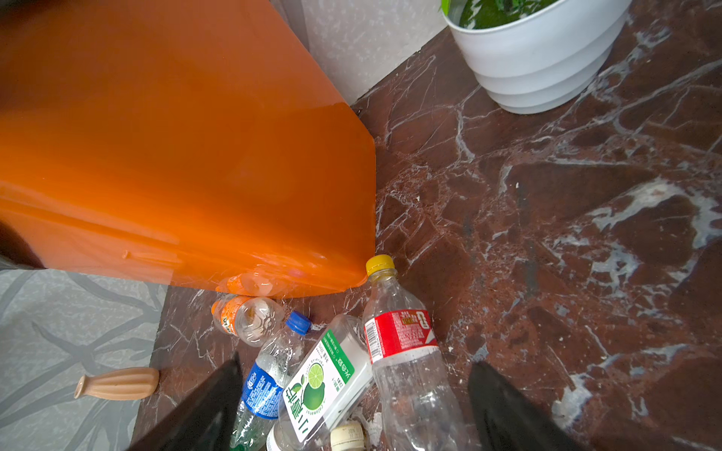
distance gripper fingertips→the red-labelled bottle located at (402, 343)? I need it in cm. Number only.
12.6
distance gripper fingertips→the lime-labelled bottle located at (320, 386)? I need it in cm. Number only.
19.9
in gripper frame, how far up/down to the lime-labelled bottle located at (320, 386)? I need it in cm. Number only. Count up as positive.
-16.7
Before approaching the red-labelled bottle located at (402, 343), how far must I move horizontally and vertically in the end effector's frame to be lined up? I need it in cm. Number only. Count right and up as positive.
4.4, -8.4
